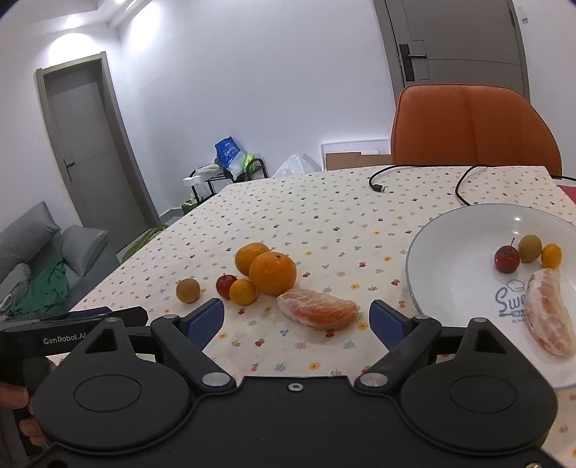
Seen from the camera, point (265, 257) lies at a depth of 24.3 cm.
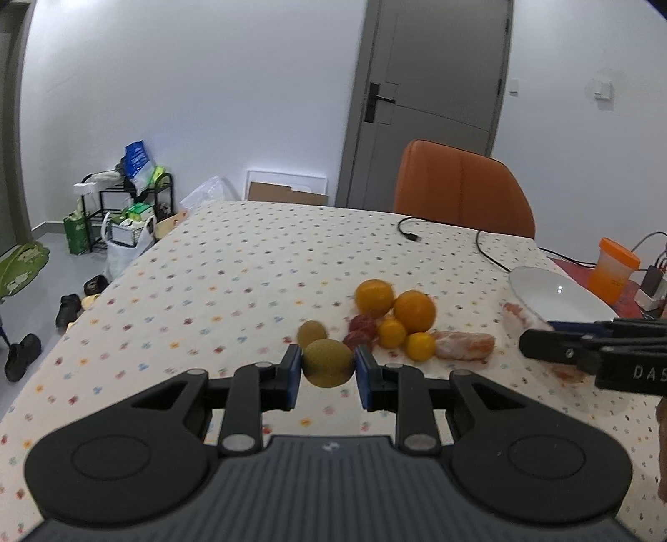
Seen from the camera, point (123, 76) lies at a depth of 130.5 cm.
